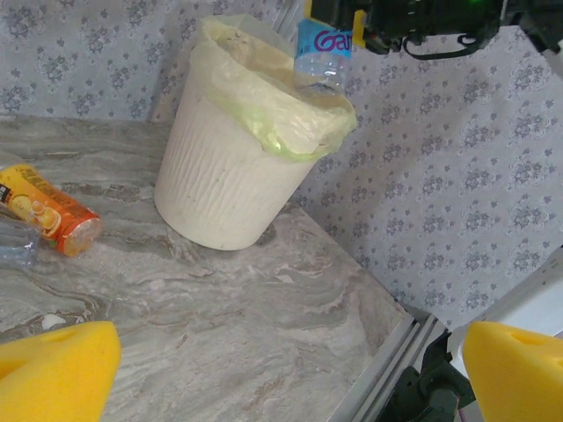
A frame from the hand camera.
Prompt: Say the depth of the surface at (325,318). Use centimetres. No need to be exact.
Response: 61 cm, roughly.

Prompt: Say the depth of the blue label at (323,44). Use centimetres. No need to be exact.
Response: 42 cm, roughly.

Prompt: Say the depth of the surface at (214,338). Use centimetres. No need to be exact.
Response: 47 cm, roughly.

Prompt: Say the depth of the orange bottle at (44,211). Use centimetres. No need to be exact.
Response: 42 cm, roughly.

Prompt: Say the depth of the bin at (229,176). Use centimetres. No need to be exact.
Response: 50 cm, roughly.

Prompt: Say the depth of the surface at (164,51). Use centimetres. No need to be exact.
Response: 72 cm, roughly.

